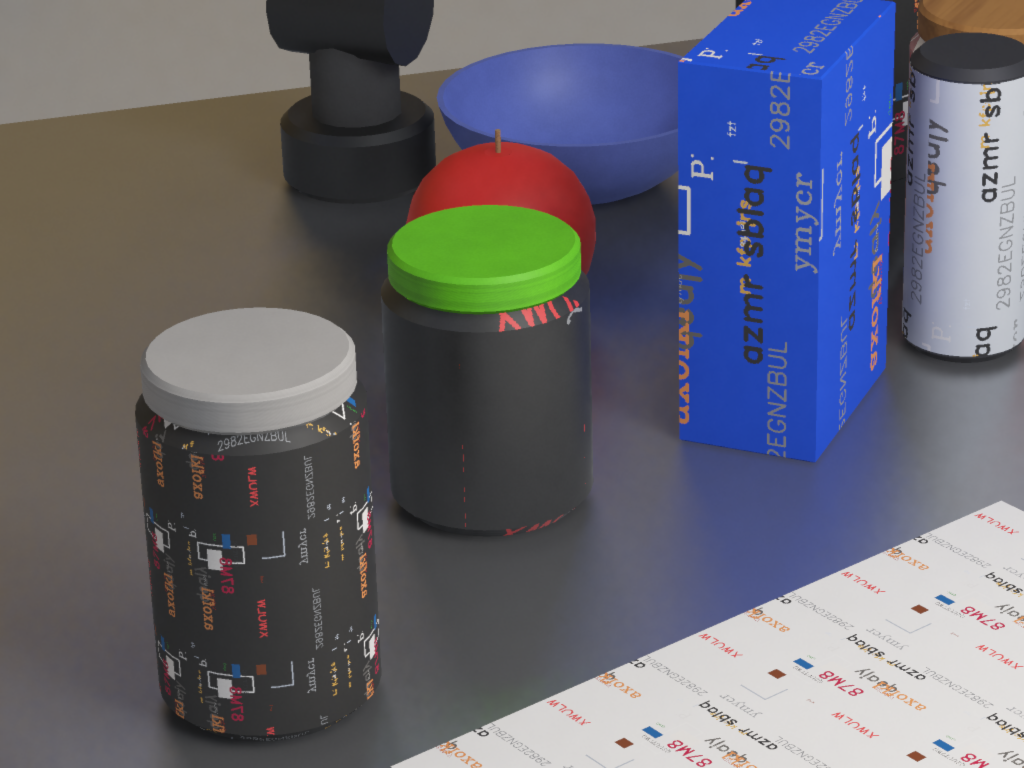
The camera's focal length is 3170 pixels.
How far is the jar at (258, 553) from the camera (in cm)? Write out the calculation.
Physical span ~ 15.0 cm
Opposite edges: (245, 308), (269, 740)
Span in the image = sqrt((269 - 245)**2 + (740 - 308)**2) = 433 px
Distance from the camera = focal length * physical span / span in the image = 3170 * 15.0 / 433 = 109.8 cm
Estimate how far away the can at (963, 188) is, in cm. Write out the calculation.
Physical span ~ 14.0 cm
Opposite edges: (963, 33), (963, 362)
Span in the image = 362 - 33 = 329 px
Distance from the camera = focal length * physical span / span in the image = 3170 * 14.0 / 329 = 134.9 cm
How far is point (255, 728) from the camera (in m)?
1.096
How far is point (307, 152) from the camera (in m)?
1.532
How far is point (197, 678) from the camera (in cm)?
109.5
